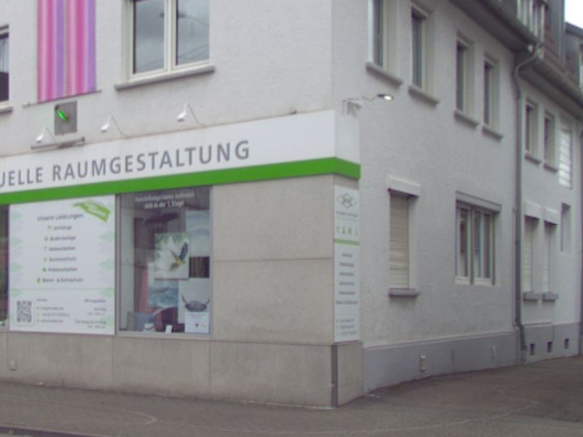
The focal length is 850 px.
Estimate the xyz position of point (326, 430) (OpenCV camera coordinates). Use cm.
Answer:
(38, 233, 977)

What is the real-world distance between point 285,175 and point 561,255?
13048 millimetres

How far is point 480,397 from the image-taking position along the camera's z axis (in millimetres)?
12081

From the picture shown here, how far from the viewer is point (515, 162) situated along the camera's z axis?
63.9ft

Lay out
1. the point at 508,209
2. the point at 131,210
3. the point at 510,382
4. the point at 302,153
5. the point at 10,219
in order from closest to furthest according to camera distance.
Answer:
the point at 302,153 → the point at 131,210 → the point at 510,382 → the point at 10,219 → the point at 508,209

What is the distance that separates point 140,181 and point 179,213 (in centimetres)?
129

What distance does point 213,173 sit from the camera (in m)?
12.3

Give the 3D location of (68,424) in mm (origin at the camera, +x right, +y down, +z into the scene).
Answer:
(-2656, 2409, 9836)

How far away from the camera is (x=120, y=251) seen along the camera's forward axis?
42.9 ft

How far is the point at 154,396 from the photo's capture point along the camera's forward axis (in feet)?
40.3

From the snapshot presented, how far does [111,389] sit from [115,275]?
5.70 ft

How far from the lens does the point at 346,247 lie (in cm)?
1161

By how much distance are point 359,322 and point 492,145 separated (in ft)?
24.2

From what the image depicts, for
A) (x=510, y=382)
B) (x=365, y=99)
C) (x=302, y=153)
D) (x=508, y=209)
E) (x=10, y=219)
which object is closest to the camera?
(x=302, y=153)

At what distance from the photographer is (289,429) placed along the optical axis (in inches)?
389

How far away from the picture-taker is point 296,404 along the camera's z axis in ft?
37.5

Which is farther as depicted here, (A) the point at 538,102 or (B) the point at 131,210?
(A) the point at 538,102

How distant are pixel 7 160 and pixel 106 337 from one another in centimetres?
371

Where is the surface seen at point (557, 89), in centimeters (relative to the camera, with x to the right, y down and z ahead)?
(590, -284, 2158)

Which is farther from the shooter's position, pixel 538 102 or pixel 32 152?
pixel 538 102

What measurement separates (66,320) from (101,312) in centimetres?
75

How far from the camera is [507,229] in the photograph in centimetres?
1887
